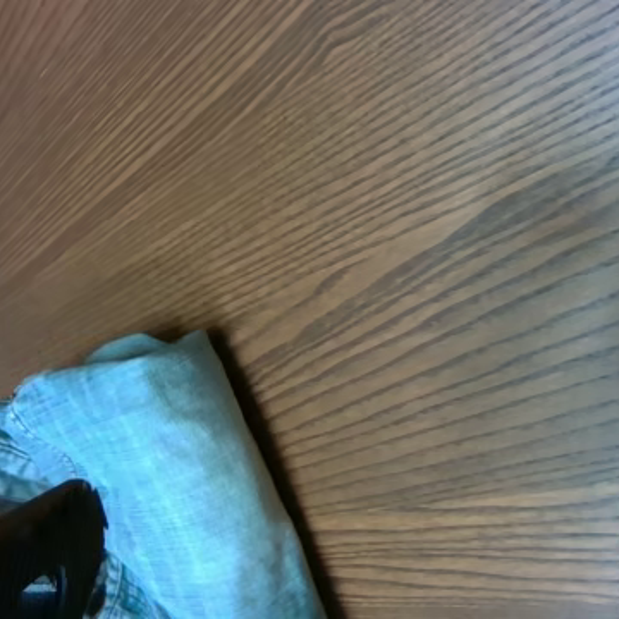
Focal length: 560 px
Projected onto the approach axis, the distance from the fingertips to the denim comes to 161 millimeters.
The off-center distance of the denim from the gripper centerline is 123 millimeters to the left.
